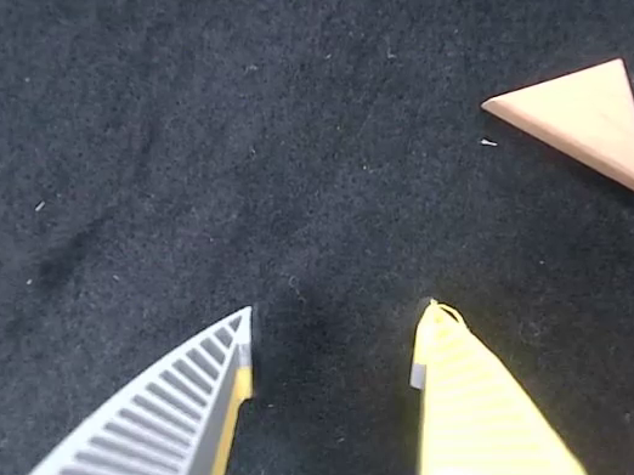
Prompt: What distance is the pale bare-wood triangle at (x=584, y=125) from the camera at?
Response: roughly 14.1 centimeters

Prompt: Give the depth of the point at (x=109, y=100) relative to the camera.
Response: roughly 13.7 centimeters

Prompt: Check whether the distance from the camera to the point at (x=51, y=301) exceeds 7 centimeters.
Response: yes

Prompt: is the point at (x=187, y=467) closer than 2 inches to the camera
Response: no

